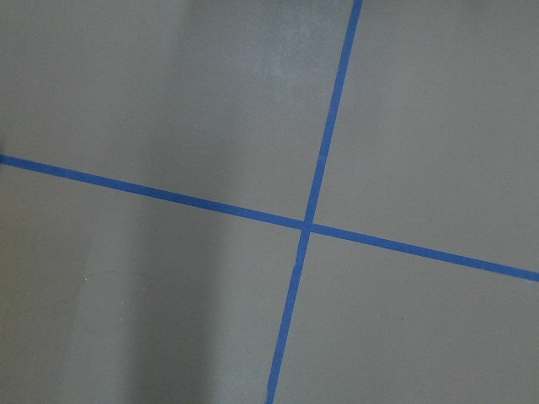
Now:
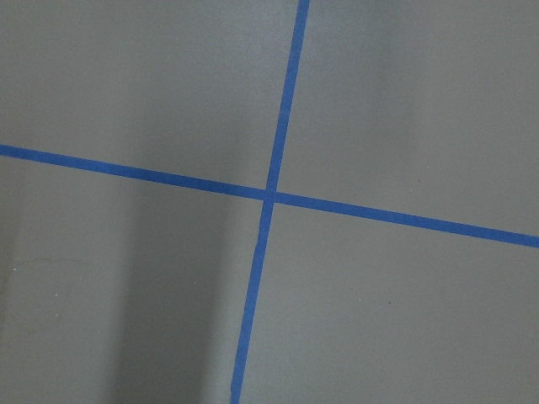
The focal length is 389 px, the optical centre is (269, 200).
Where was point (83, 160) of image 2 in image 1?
[151, 189]
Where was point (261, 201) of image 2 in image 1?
[299, 230]
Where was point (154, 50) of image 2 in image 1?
[216, 100]
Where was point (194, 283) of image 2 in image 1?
[240, 297]
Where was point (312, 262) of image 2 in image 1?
[339, 283]
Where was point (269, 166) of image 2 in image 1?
[308, 201]
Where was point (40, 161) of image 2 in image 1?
[114, 188]
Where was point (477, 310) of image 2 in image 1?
[472, 328]
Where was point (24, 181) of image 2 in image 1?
[99, 204]
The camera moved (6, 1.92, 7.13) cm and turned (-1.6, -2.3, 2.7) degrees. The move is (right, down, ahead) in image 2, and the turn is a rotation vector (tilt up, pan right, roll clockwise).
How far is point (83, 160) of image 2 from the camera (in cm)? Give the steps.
Same point in image 1: (151, 189)
Lens distortion: small
With the camera's turn undone = (151, 189) rotated by (1.6, 2.3, -2.7) degrees = (167, 183)
Disparity in x = 167 − 83 = 84 px
Pixels from centre = 167 − 269 = -102 px
Depth = (focal length × move right − pixels from centre × move ahead) / disparity = (389 × 6 − (-102) × 7.13) / 84 = (2334 − (-727.26)) / 84 = 3061.26 / 84 = 36.4 cm
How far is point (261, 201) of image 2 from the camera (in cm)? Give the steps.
Same point in image 1: (299, 230)
Lens distortion: small
With the camera's turn undone = (299, 230) rotated by (1.6, 2.3, -2.7) degrees = (316, 217)
Disparity in x = 316 − 261 = 55 px
Pixels from centre = 316 − 269 = 47 px
Depth = (focal length × move right − pixels from centre × move ahead) / disparity = (389 × 6 − 47 × 7.13) / 55 = (2334 − 335.11) / 55 = 1998.89 / 55 = 36.3 cm
